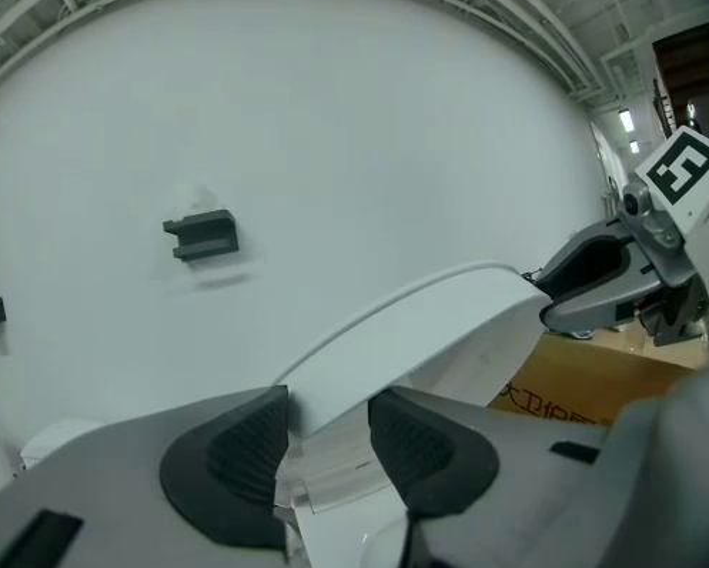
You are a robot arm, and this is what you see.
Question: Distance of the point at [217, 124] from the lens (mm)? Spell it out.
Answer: four hundred eighty-four millimetres

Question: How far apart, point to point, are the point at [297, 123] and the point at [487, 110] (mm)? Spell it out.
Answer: one thousand nine millimetres

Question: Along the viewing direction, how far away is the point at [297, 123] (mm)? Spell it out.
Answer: five hundred sixty-eight millimetres

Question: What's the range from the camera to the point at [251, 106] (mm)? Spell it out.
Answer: five hundred fourteen millimetres

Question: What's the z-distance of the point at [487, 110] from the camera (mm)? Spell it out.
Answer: eight hundred sixty millimetres

